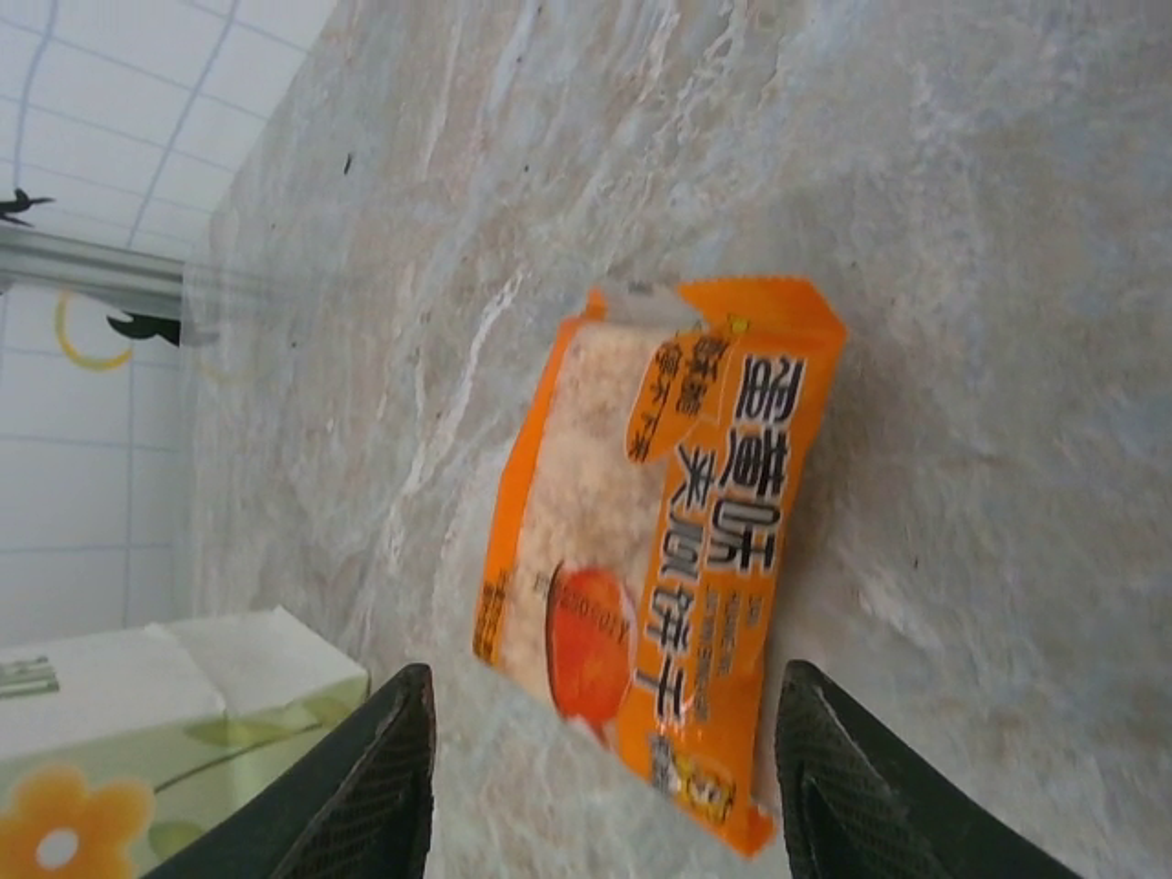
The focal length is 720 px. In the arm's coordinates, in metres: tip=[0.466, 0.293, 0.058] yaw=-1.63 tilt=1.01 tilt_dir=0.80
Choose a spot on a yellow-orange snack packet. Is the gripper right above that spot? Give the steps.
Yellow-orange snack packet: at (649, 484)
Going straight down, the gripper lands at: (754, 673)
Gap right in the image ~ -0.019 m
Gap up in the image ~ 0.031 m
Image right, in the arm's axes = (cos(yaw), sin(yaw)) = (cos(-1.63), sin(-1.63)) = (-0.059, -0.998)
Image up, in the arm's axes = (-sin(yaw), cos(yaw)) = (0.998, -0.059)
Move = gap right * image right + gap up * image up = -0.019 * (-0.059, -0.998) + 0.031 * (0.998, -0.059) = (0.032, 0.017) m
New position = tip + move = (0.466, 0.293) + (0.032, 0.017) = (0.498, 0.310) m
Distance to move = sqrt(0.032**2 + 0.017**2) = 0.036 m
Lined up (within 0.02 m)? 0.036 >= 0.02, so no
